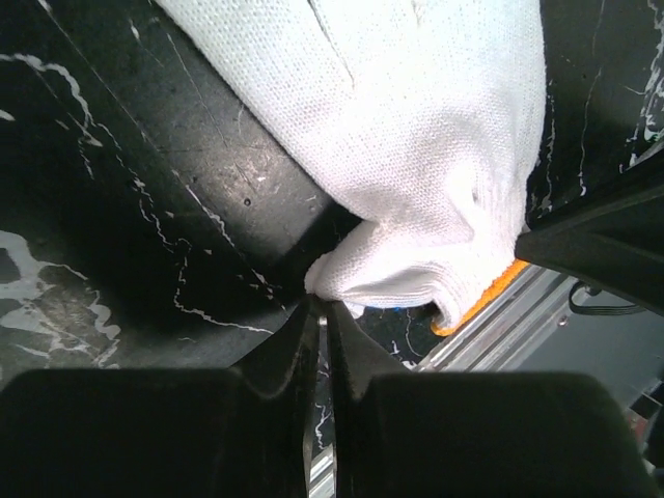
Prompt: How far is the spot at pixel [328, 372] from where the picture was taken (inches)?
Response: That's 7.2 in.

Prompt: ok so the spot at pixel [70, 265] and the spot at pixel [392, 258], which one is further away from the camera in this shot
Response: Probably the spot at pixel [392, 258].

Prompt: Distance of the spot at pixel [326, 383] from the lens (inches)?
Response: 7.3 in from the camera.

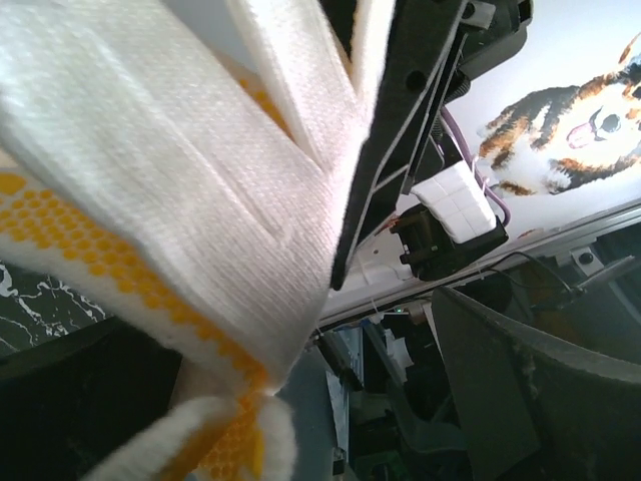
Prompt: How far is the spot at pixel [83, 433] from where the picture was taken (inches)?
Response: That's 3.2 in.

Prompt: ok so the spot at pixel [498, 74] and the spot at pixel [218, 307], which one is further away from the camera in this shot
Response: Probably the spot at pixel [498, 74].

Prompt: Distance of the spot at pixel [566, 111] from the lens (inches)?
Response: 27.8 in from the camera.

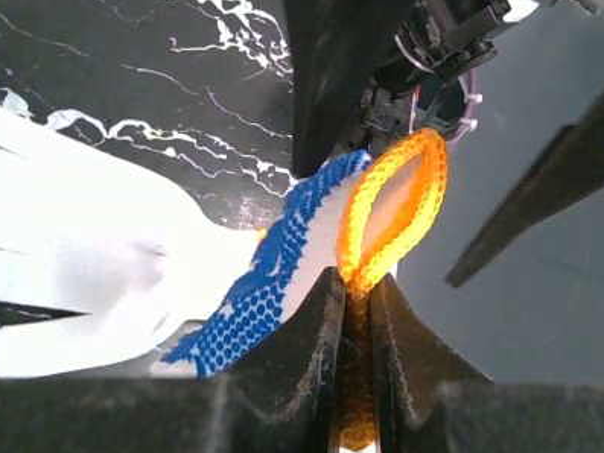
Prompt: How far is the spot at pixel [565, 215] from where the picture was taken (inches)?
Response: That's 23.9 in.

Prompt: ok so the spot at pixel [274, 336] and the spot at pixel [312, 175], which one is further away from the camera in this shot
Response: Probably the spot at pixel [312, 175].

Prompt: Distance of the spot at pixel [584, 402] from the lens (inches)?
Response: 1.3 in from the camera.

